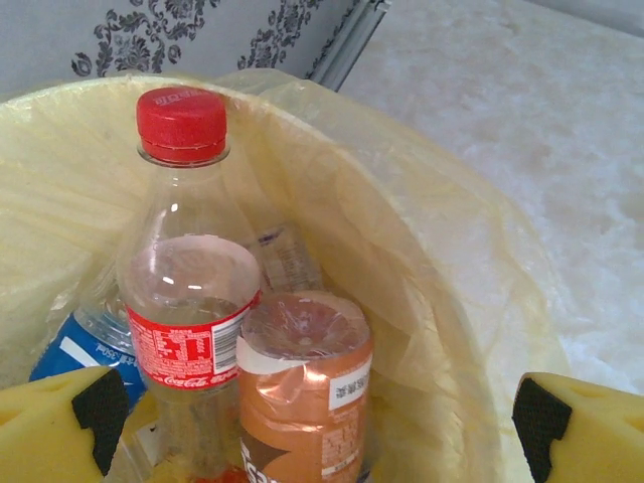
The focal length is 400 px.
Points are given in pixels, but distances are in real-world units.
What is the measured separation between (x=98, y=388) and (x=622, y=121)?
54.4 centimetres

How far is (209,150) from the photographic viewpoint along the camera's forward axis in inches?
5.55

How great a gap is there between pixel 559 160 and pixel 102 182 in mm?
443

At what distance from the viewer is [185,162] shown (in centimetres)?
14.1

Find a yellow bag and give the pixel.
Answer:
(423, 231)

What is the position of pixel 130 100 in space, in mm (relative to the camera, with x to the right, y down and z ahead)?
(-78, -61, 165)

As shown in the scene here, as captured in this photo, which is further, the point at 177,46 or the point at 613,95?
the point at 613,95

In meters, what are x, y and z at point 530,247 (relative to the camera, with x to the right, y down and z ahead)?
(0.223, 0.002, 0.406)

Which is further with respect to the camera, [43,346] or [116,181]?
[43,346]

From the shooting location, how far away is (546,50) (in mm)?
463

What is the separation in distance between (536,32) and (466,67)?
96 millimetres

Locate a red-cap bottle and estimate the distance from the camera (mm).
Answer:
(192,303), 159 mm

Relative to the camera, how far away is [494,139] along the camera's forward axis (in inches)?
17.44

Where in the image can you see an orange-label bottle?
[307, 393]

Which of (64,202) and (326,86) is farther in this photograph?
(326,86)

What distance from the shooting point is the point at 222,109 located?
0.14 metres

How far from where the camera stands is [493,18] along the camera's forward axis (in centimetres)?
48.3

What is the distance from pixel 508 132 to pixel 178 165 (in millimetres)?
415

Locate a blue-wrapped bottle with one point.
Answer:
(86, 343)

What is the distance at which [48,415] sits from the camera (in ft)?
0.22

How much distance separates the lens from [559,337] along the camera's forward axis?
382mm
